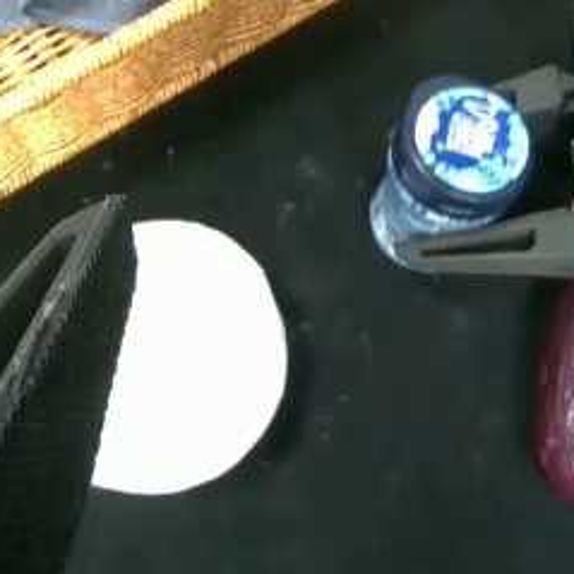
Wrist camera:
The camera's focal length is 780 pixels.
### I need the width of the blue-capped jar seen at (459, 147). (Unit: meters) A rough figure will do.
0.05 meters.

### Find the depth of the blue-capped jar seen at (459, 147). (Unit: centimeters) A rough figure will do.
26 centimeters.

